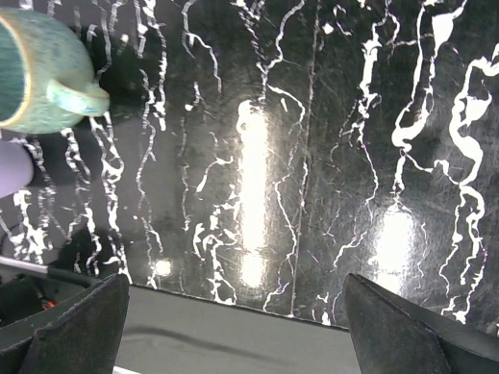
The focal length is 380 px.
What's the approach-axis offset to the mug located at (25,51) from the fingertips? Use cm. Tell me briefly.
Roughly 22 cm ahead of the tips.
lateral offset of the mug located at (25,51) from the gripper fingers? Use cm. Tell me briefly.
From here, 17 cm to the left.
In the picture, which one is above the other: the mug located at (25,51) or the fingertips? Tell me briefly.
The mug located at (25,51) appears above the fingertips in the picture.
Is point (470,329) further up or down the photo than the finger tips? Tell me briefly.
In the photo, point (470,329) appears further down.
